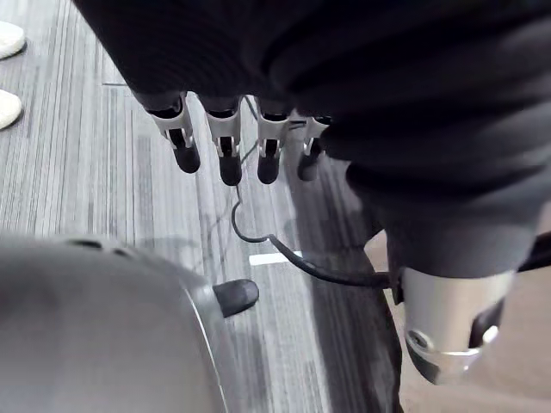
How far off is the surface at (171, 251) from the surface at (58, 141), in millimeters?
I'd say 369 mm.
How far from the camera would you say the surface at (288, 49) is, in millimeters?
It's roughly 52 mm from the lens.
depth from camera for the surface at (412, 92)
Measure in millimeters.
About 48 mm from the camera.
Which one is more in the foreground, the surface at (411, 341) or the surface at (100, 126)?
Closer: the surface at (411, 341)
dist the surface at (288, 49) to the surface at (77, 190), in millimeters?
That's roughly 679 mm.
How far is the surface at (171, 251) from where the picture was taken, in millimeters?
555 mm from the camera.
How far does the camera sit from the surface at (58, 141), in millimeters?
591 mm, roughly.
